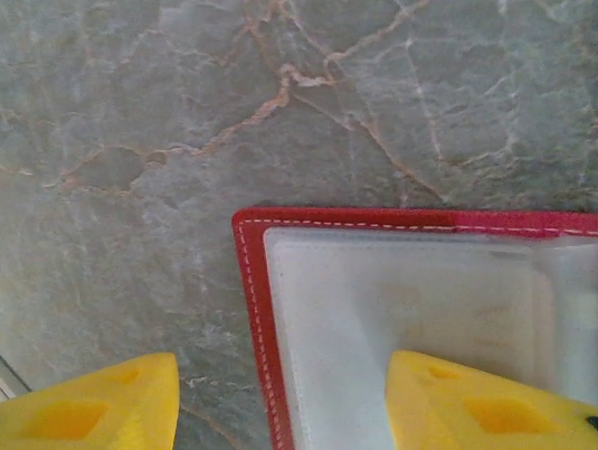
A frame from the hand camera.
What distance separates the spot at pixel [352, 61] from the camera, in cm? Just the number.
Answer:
8.9
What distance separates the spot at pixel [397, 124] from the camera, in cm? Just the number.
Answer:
8.7
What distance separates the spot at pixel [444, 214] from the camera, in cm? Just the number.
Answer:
8.6
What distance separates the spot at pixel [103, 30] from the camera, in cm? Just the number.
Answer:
13.5
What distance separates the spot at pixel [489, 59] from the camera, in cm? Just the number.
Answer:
7.4
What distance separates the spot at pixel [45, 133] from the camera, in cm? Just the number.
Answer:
17.9
